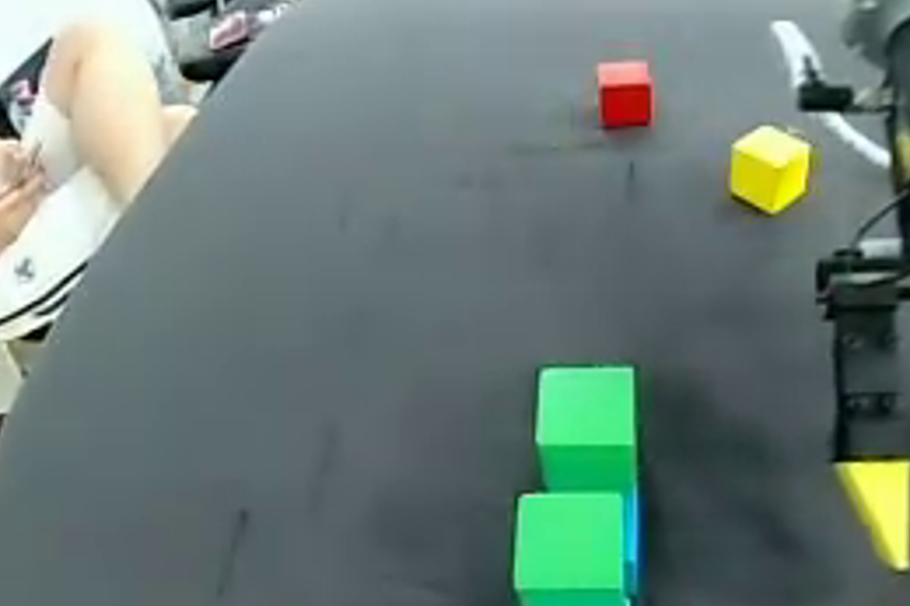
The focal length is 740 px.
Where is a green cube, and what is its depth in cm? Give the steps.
Location: (586, 408)
Opposite edges: (537, 429), (635, 429)
Size in pixels = 635 − 537 = 98 px
Physical size ≈ 3.0 cm
Depth = focal length × physical size / size in pixels = 740 × 3.0 / 98 = 22.7 cm
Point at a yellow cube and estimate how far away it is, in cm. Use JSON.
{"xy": [771, 162], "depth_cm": 35.0}
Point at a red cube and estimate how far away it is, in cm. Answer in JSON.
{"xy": [624, 78], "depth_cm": 41.6}
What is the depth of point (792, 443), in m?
0.28
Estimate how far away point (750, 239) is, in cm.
36.0
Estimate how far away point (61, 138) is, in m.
0.92
